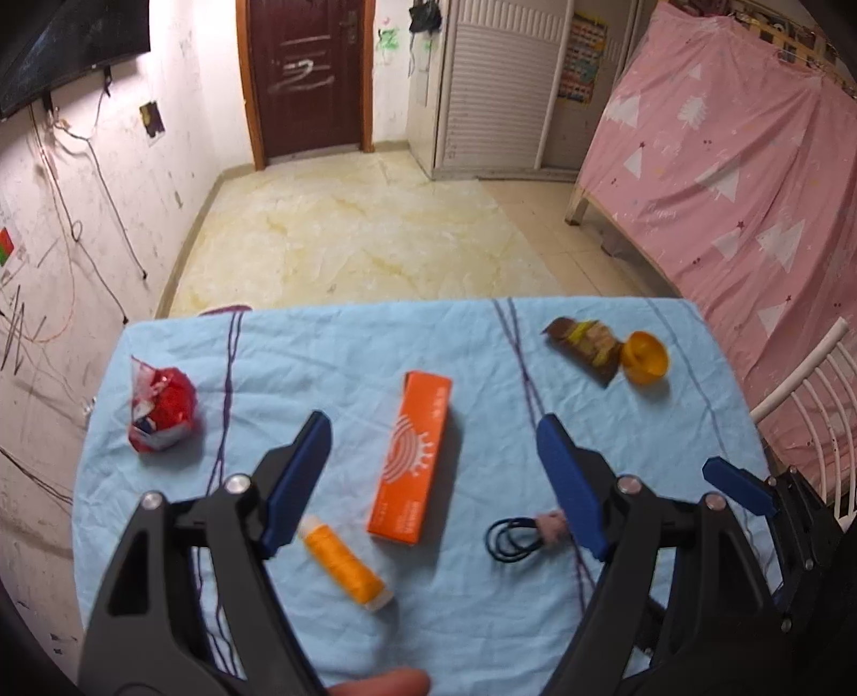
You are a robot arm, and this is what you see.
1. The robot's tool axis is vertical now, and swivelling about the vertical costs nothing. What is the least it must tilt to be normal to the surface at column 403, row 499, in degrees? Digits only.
0
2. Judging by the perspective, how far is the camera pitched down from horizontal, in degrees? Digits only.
54
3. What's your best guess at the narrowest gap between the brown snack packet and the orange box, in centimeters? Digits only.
9.1
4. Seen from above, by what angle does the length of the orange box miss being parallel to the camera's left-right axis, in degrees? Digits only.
79
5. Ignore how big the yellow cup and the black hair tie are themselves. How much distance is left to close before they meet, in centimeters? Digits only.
12.9
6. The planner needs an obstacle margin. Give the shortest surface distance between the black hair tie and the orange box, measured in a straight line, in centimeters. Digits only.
3.4
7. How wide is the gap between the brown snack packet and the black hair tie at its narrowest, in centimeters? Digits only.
11.4
